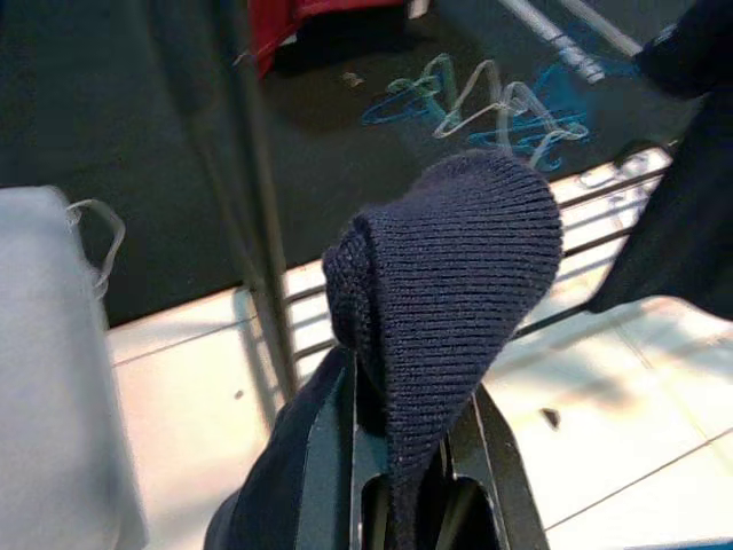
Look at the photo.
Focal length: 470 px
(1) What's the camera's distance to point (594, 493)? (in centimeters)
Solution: 79.1 centimeters
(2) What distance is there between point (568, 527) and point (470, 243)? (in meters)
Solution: 0.871 meters
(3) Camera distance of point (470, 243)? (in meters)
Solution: 0.070 meters
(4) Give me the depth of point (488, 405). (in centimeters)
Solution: 7.6 centimeters
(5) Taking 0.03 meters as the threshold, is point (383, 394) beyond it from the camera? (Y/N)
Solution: Y
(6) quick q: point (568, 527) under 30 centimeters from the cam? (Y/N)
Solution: N
